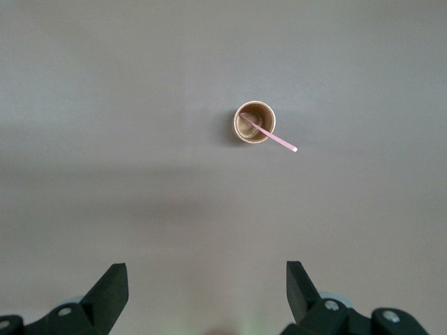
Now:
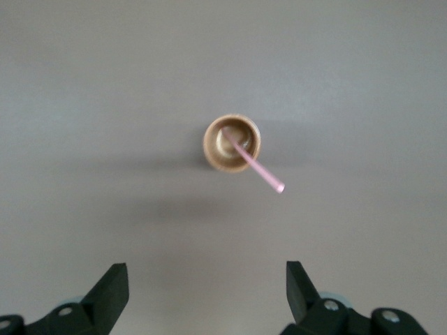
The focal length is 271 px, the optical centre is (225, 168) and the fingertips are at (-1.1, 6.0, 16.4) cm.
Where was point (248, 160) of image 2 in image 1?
[267, 134]
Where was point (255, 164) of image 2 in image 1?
[274, 136]
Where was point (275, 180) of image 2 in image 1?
[290, 146]
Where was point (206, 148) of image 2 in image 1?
[235, 125]
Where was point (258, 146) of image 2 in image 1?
[273, 125]
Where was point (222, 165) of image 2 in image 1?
[245, 139]
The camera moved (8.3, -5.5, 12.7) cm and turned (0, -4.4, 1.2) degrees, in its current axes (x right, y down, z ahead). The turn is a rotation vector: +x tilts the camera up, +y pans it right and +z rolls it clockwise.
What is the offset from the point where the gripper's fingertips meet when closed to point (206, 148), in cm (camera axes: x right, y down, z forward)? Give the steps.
Same point in image 1: (235, 125)
Lens distortion: small
With the camera's turn undone = (235, 125) rotated by (0, 4.4, -1.2) degrees = (255, 124)
Disparity in x = 255 − 206 = 49 px
Pixels from centre = 255 − 225 = 30 px
Depth = (focal length × move right − pixels from centre × move ahead) / disparity = (271 × 8.3 − 30 × 12.7) / 49 = (2249.3 − 381) / 49 = 1868.3 / 49 = 38.1 cm
Right of the camera = (x − centre x) × depth / focal length = (206 − 225) × 38.1 / 271 = -2.7 cm
Down from the camera = (y − centre y) × depth / focal length = (148 − 168) × 38.1 / 271 = -2.8 cm
From the fingertips = (right, down, depth) − fingertips = (-2.7, -2.8, 38.1) − (-1.1, 6.0, 16.4) = (-1.6, -8.8, 21.7) cm
Between the fingers? no
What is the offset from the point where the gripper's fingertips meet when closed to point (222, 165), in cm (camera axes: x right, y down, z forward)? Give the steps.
Same point in image 1: (245, 139)
Lens distortion: small
With the camera's turn undone = (245, 139) rotated by (0, 4.4, -1.2) degrees = (265, 138)
Disparity in x = 265 − 222 = 43 px
Pixels from centre = 265 − 225 = 40 px
Depth = (focal length × move right − pixels from centre × move ahead) / disparity = (271 × 8.3 − 40 × 12.7) / 43 = (2249.3 − 508) / 43 = 1741.3 / 43 = 40.5 cm
Right of the camera = (x − centre x) × depth / focal length = (222 − 225) × 40.5 / 271 = -0.4 cm
Down from the camera = (y − centre y) × depth / focal length = (165 − 168) × 40.5 / 271 = -0.4 cm
From the fingertips = (right, down, depth) − fingertips = (-0.4, -0.4, 40.5) − (-1.1, 6.0, 16.4) = (0.7, -6.4, 24.1) cm
Between the fingers? no
